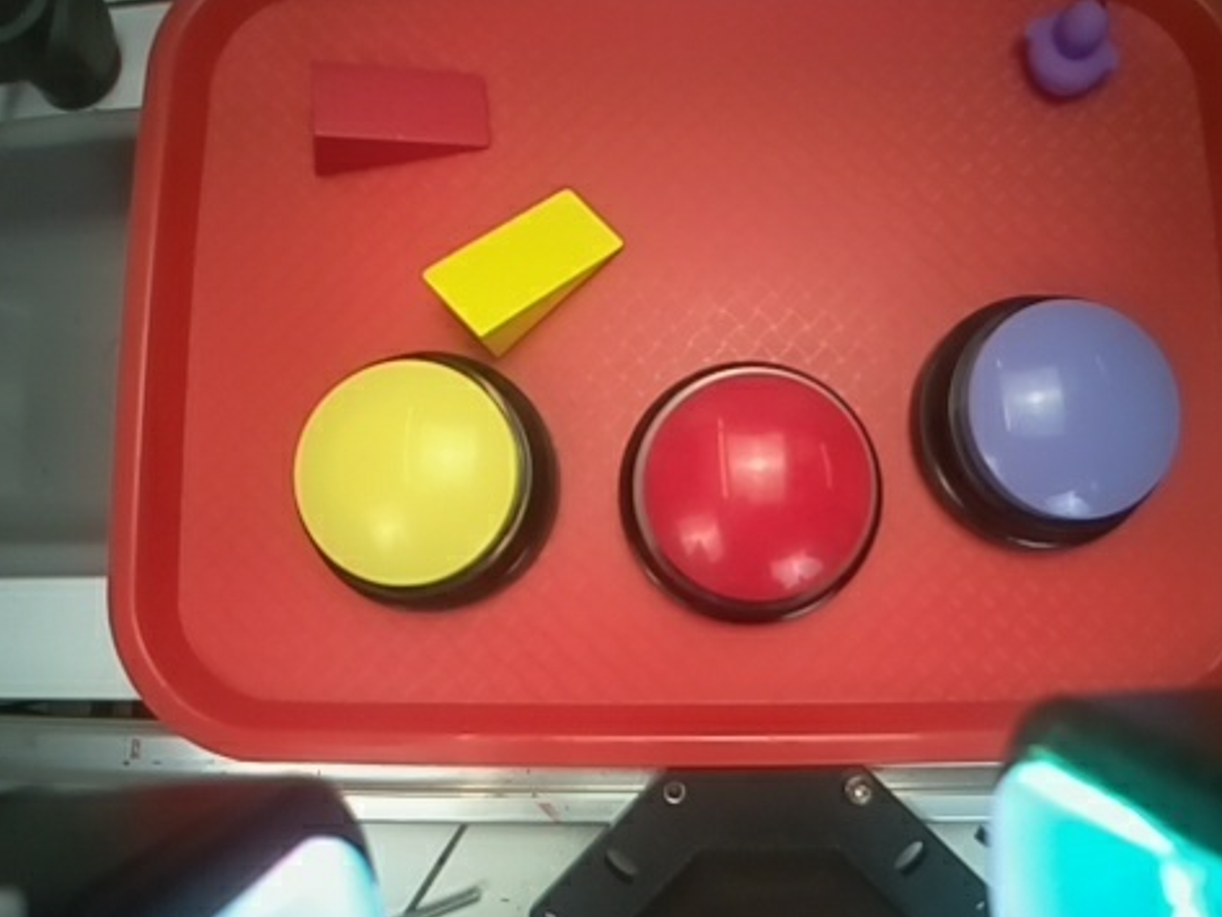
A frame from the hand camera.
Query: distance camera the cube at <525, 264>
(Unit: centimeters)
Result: approx. 28.3 cm
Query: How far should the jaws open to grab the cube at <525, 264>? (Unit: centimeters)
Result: approx. 3.3 cm
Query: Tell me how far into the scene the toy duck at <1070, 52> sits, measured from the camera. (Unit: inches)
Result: approx. 11.7 in
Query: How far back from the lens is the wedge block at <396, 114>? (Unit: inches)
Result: approx. 11.7 in
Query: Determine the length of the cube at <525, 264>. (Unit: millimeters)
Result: approx. 60 mm
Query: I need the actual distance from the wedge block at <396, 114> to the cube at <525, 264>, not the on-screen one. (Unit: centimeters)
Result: approx. 7.9 cm
